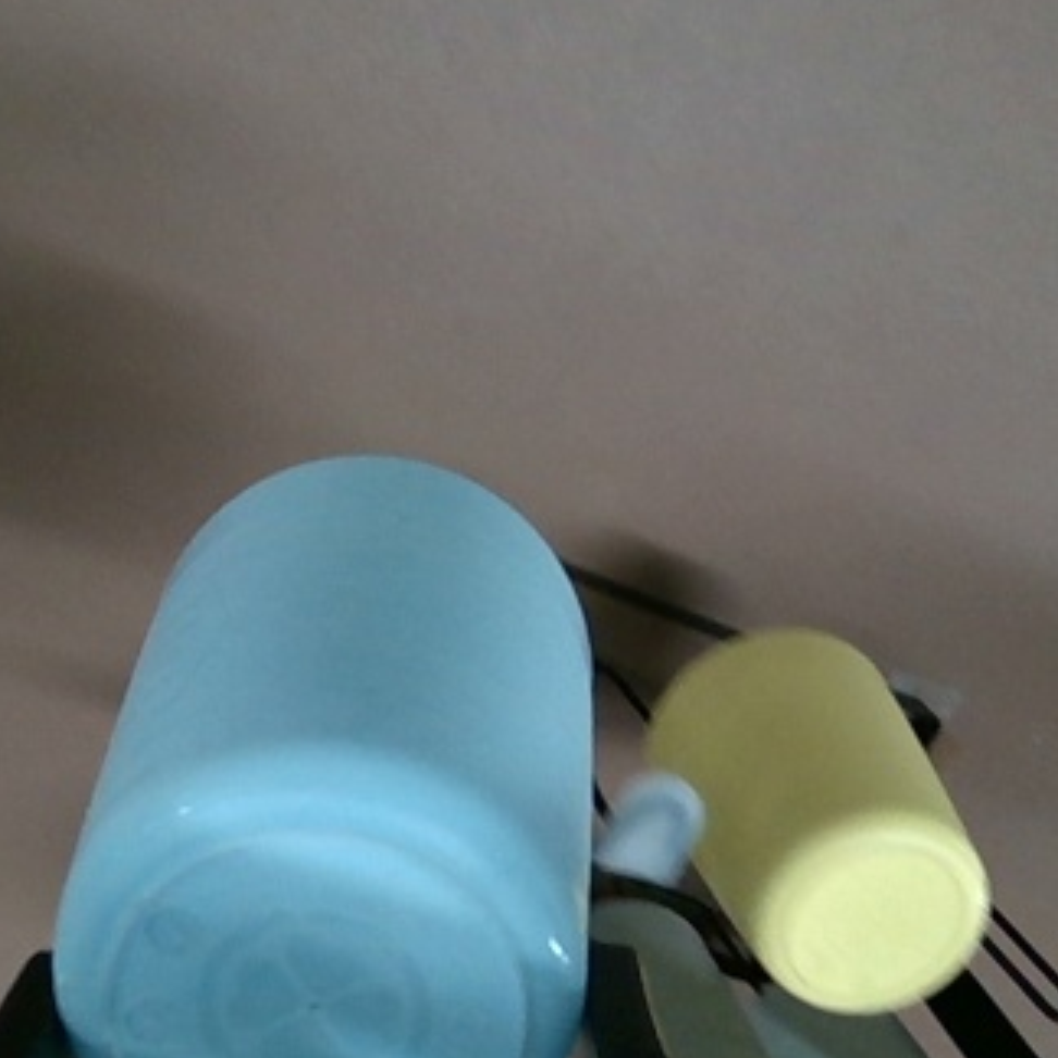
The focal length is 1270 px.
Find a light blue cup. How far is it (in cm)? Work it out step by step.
Location: (321, 919)
Opposite edges: (88, 821), (587, 842)
Size in pixels = sqrt((587 - 88)^2 + (842 - 821)^2) = 499 px
True size: about 5.5 cm
Distance from the camera = focal length * true size / size in pixels = 1270 * 5.5 / 499 = 14.0 cm
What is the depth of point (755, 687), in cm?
36.6
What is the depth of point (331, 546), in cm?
16.8
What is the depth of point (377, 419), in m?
0.401
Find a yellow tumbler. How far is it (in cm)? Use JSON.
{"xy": [837, 853], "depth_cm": 30.6}
